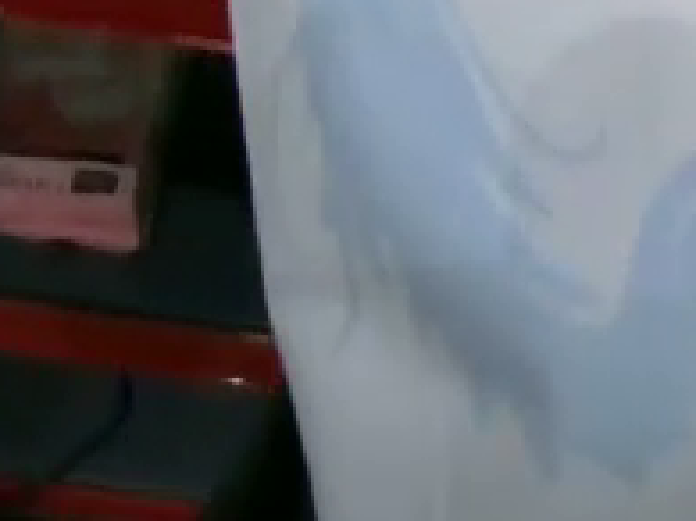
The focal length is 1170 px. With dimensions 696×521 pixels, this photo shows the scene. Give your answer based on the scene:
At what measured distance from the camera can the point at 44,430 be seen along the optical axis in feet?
3.96

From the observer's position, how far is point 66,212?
79.3 cm

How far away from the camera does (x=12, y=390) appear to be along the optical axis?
4.015 feet

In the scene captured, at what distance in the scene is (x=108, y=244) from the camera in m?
0.79

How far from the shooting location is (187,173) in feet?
2.71
